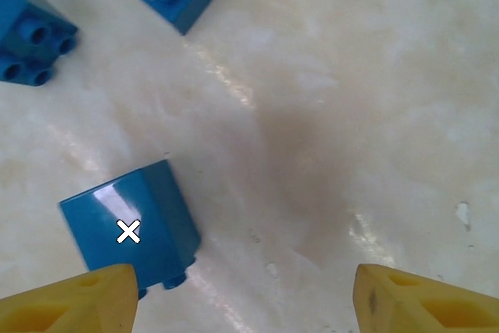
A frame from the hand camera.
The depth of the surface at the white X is 4.5 in.
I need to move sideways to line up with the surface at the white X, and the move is 1.5 in left.
